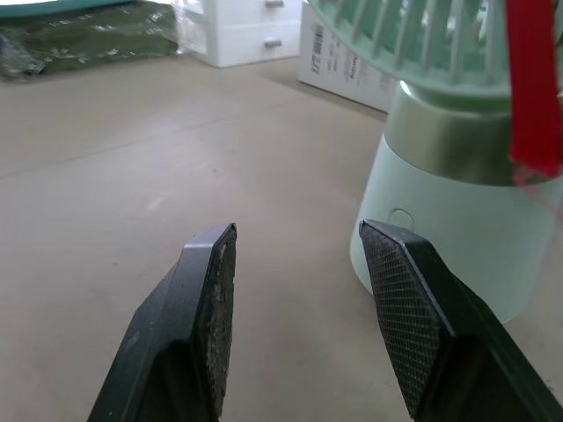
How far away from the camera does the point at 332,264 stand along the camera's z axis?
176 mm

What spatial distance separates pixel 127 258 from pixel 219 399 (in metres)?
0.123

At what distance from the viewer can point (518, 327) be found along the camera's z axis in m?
0.148

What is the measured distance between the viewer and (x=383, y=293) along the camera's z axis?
8.5 centimetres

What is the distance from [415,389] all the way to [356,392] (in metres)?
0.063

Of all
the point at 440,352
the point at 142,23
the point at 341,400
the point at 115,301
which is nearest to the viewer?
the point at 440,352

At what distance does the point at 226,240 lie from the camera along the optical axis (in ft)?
0.278

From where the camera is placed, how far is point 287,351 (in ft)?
0.444

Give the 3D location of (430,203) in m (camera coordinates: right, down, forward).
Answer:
(0.054, -0.002, 0.128)

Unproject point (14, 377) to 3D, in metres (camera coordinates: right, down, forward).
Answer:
(-0.097, 0.060, 0.122)

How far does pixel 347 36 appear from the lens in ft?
0.334

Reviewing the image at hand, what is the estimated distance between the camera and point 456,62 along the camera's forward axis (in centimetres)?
9.0

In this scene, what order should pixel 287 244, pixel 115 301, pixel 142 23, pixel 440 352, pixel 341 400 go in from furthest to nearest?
1. pixel 142 23
2. pixel 287 244
3. pixel 115 301
4. pixel 341 400
5. pixel 440 352

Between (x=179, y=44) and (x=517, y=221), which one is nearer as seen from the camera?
(x=517, y=221)

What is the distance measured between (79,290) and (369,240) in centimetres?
13.2

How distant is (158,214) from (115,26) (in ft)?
1.044

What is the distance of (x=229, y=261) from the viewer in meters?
0.085

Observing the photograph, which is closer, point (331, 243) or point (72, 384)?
point (72, 384)

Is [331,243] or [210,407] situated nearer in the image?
[210,407]

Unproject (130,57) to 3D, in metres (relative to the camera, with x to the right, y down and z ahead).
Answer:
(-0.194, -0.194, 0.434)

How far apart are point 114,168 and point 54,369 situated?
0.492ft

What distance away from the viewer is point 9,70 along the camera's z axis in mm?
362

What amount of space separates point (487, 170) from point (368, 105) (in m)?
0.266
